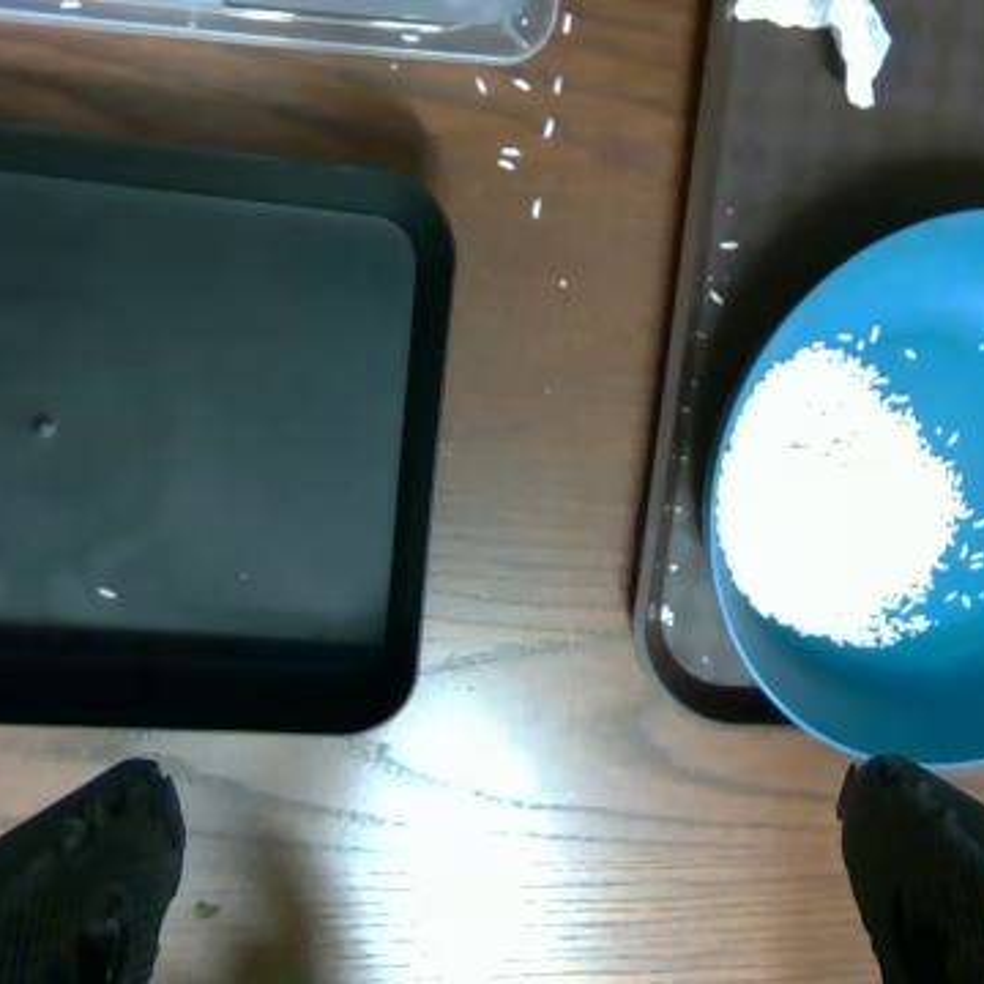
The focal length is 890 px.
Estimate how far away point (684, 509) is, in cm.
34.2
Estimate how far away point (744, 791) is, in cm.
37.5
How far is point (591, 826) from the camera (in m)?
0.37
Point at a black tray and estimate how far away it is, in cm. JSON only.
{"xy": [39, 359], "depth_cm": 29.7}
